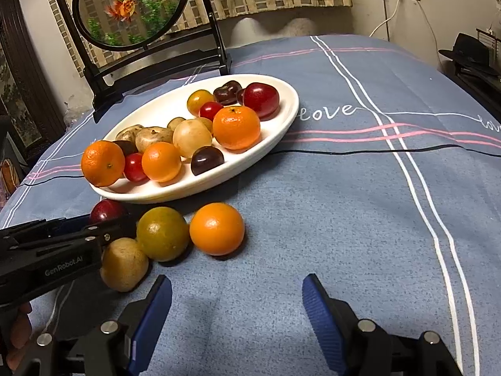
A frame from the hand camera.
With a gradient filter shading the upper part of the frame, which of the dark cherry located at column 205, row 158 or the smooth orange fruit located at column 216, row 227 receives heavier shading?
the dark cherry
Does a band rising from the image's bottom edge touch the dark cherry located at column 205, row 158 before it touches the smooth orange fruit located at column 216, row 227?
no
